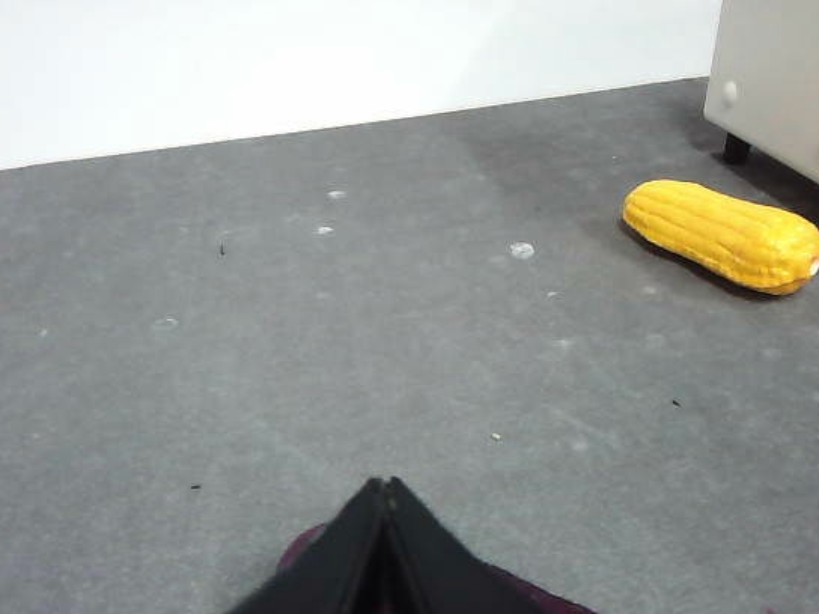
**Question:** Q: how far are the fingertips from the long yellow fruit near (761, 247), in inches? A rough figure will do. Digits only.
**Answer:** 13

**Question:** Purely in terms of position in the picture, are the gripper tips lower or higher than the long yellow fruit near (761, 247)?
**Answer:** lower

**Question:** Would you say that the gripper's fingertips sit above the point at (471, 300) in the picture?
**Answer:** no

